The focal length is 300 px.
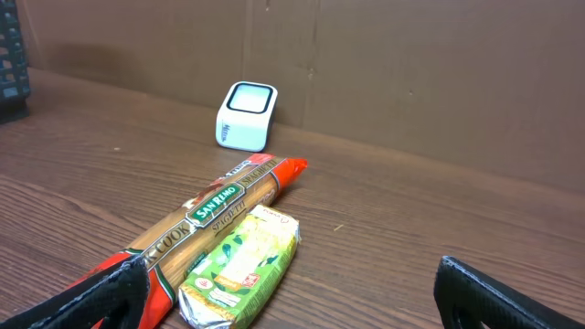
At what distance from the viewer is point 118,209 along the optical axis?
0.36 m

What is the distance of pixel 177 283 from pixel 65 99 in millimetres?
603

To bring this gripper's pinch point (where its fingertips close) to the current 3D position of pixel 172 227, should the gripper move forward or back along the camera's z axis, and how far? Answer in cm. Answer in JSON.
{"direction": "forward", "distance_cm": 17.2}

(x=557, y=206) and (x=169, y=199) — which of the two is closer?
(x=169, y=199)

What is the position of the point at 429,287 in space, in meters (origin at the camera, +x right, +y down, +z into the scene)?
(0.144, 0.129, 0.306)

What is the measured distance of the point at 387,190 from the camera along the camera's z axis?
460mm

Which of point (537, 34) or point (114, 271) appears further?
point (537, 34)

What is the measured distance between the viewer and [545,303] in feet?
1.00

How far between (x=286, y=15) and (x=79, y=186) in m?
0.45

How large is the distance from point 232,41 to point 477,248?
558mm

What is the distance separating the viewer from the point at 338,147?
573 millimetres

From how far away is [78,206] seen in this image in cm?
35.4

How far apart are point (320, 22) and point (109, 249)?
48.6cm

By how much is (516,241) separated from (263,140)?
0.39 metres

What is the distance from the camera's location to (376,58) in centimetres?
53.8

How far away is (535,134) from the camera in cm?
50.7

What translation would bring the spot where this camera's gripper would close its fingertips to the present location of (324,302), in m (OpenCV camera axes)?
(0.033, 0.096, 0.183)

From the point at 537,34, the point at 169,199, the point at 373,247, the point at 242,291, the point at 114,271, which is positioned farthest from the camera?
the point at 537,34

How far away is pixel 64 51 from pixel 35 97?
0.21 meters

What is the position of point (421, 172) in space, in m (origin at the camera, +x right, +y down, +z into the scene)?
(0.233, 0.016, 0.524)

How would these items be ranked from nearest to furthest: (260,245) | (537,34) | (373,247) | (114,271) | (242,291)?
(114,271) < (242,291) < (260,245) < (373,247) < (537,34)

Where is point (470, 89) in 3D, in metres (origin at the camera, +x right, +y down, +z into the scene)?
(0.312, -0.128, 0.510)

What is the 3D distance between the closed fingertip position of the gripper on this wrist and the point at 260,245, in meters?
0.20

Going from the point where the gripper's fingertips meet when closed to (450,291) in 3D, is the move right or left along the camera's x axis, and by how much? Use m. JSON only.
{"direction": "right", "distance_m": 0.047}

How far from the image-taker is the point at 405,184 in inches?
19.01

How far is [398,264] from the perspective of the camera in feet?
1.08
